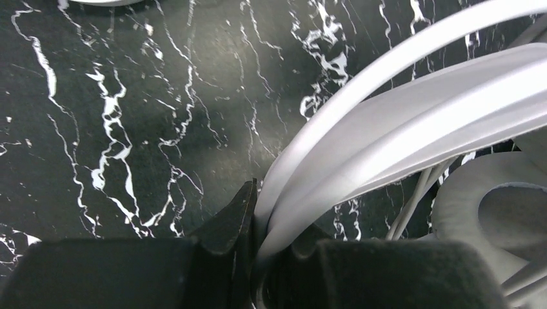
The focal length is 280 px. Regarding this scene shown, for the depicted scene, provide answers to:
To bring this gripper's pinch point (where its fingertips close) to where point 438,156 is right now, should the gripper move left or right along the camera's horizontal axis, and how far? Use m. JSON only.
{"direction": "right", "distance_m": 0.050}

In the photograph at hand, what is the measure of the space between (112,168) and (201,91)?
4.44 inches

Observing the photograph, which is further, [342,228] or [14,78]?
[342,228]

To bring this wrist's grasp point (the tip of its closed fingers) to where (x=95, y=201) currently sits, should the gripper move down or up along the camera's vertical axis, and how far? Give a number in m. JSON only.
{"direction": "down", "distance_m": 0.026}

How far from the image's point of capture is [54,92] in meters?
0.240

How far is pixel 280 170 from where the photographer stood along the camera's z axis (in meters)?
0.095

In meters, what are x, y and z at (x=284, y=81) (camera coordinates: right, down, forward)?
(0.016, -0.075, 0.277)

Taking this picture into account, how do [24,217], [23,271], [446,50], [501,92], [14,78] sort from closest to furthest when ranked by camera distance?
[23,271], [501,92], [14,78], [24,217], [446,50]

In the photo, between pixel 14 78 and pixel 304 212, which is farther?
pixel 14 78

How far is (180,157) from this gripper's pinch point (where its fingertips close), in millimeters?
152

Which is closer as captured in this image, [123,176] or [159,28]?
[159,28]

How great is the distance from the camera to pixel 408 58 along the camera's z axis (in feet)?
0.256

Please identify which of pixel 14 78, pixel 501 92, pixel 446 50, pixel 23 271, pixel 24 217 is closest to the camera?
pixel 23 271

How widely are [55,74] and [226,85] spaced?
5.79 inches

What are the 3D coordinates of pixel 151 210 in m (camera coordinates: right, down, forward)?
(-0.118, 0.054, 0.282)

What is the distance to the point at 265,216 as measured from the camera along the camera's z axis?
9.6 centimetres

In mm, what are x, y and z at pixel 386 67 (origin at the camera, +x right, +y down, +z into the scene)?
(34, -26, 79)

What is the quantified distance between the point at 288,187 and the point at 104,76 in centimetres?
22.9

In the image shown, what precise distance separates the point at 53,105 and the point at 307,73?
0.769 feet

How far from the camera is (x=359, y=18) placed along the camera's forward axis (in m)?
0.277

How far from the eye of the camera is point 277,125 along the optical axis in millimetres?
286

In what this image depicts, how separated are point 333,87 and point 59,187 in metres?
0.284

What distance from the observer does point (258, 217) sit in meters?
0.097

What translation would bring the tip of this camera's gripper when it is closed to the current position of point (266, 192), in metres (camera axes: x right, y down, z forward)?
(0.002, -0.005, -0.053)

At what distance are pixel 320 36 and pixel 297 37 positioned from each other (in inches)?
0.97

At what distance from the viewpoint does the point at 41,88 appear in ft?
0.779

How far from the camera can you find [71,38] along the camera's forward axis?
23.3 cm
